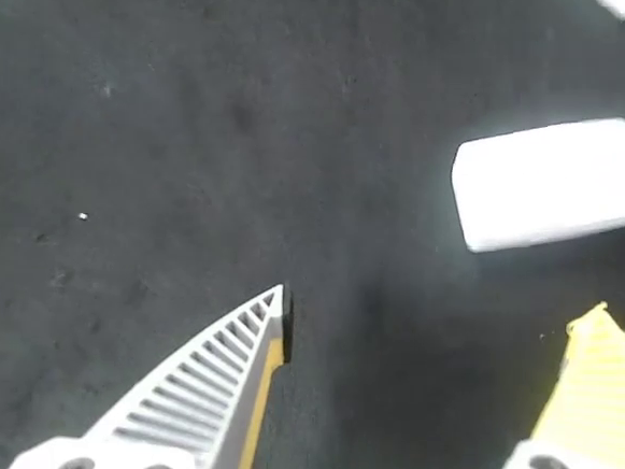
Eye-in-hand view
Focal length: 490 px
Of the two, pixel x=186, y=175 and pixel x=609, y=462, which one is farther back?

Pixel x=186, y=175

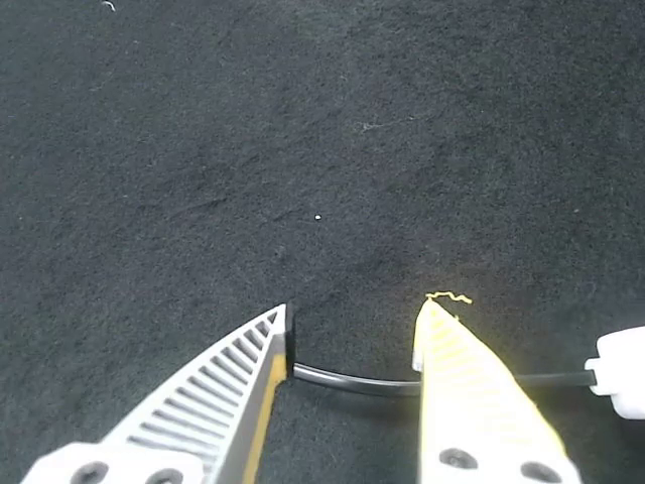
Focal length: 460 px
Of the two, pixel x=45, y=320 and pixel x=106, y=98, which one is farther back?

Pixel x=106, y=98

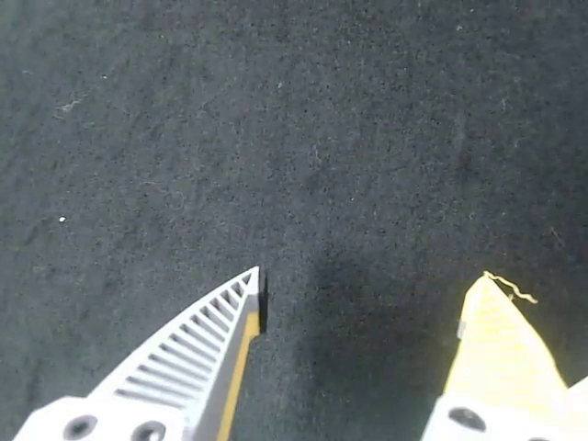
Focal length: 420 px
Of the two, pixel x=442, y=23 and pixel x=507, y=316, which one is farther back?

Pixel x=442, y=23

